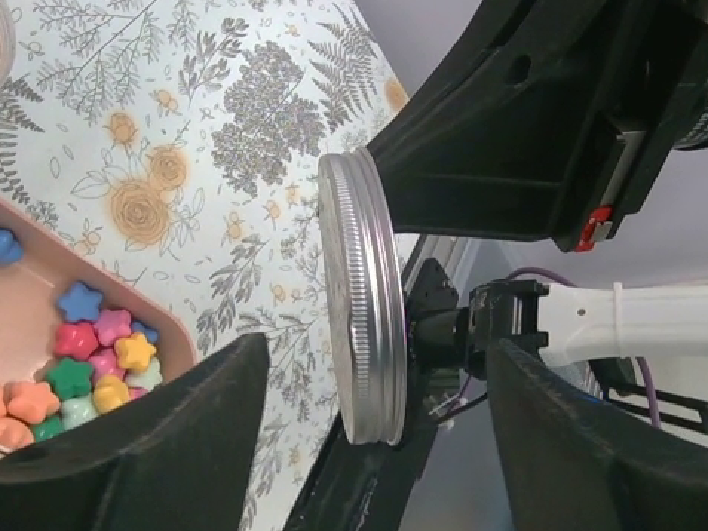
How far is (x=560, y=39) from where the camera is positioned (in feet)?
0.51

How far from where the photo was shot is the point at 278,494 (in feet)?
1.43

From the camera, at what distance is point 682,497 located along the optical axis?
0.05 meters

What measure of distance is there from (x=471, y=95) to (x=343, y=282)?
0.247ft

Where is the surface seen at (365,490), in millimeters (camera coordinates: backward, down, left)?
(-514, 201, -11)

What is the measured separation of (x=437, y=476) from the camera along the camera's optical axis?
1.982 feet

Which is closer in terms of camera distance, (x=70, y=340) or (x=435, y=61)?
(x=70, y=340)

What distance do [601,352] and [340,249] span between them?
39.5 centimetres

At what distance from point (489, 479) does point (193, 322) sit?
0.45 m

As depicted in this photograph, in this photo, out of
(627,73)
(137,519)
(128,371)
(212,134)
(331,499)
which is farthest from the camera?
(331,499)

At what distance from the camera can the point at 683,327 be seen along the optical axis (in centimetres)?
43.6

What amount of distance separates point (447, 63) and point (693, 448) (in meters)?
0.14

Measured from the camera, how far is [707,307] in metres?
0.43

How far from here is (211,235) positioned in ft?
1.41

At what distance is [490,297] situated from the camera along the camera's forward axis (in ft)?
1.70

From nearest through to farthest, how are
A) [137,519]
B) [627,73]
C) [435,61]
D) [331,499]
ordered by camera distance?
1. [137,519]
2. [627,73]
3. [331,499]
4. [435,61]

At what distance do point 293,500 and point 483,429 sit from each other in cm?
32.2

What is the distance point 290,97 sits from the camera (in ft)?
1.71

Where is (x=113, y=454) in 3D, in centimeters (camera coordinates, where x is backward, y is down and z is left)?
(-7.4, 2.4, 3.0)

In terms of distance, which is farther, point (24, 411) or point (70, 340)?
point (70, 340)

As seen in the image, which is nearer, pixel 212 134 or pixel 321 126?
pixel 212 134

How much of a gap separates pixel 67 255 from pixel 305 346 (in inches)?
8.62

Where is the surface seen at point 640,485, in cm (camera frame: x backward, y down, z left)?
(-6.2, 2.4, -3.2)
